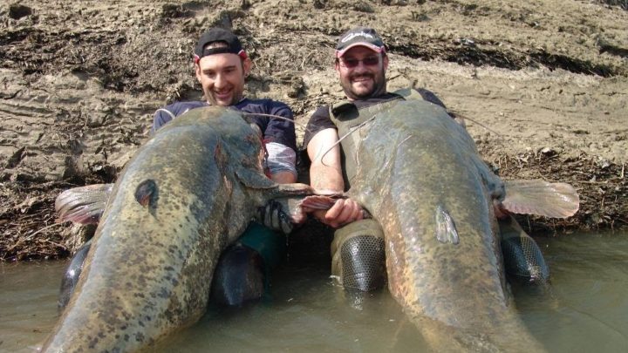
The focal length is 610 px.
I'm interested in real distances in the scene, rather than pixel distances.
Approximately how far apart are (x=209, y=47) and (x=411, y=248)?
266 cm

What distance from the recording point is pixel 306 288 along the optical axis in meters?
3.92

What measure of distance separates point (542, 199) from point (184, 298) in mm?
2345

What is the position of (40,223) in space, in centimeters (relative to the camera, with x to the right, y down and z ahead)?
(-222, 38, 493)

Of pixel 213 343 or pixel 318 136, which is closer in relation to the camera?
pixel 213 343

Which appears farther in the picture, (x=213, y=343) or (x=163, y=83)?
(x=163, y=83)

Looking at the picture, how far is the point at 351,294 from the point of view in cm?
365

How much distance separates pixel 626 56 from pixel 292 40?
16.4 ft

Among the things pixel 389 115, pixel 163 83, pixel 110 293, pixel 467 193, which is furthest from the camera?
pixel 163 83

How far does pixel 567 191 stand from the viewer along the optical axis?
3949mm

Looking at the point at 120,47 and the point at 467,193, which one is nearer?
the point at 467,193

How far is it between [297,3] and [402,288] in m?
5.32

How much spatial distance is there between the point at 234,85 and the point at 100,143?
1.50 m

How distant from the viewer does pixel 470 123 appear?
248 inches

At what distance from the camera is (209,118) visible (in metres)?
3.98

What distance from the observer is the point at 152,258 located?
2.96 meters

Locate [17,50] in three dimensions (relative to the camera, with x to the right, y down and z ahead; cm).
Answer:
(-304, -129, 624)

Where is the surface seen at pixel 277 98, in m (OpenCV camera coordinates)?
(-0.39, -0.84, 6.50)

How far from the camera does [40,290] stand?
4.02 meters

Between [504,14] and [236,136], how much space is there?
20.1 feet

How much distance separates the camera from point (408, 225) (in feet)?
11.0

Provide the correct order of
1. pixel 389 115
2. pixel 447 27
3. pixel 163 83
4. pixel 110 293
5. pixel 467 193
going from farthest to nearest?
1. pixel 447 27
2. pixel 163 83
3. pixel 389 115
4. pixel 467 193
5. pixel 110 293

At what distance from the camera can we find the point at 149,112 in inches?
239
